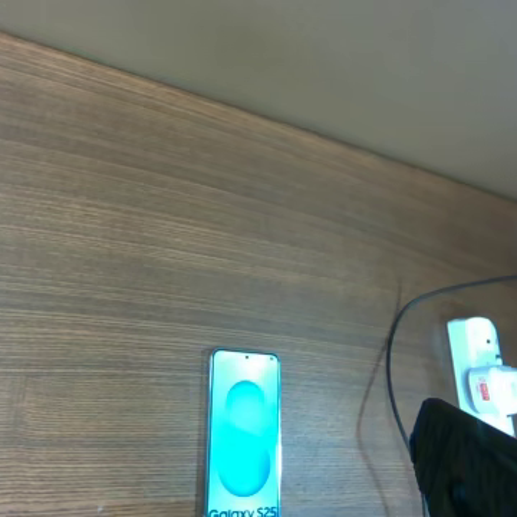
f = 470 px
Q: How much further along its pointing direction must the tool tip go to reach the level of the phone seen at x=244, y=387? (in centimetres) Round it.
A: The phone seen at x=244, y=387: 25 cm.
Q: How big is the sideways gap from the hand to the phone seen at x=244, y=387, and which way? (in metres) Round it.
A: It's 0.05 m right.
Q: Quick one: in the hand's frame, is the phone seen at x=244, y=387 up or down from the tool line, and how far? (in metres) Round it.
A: It's 0.21 m down.
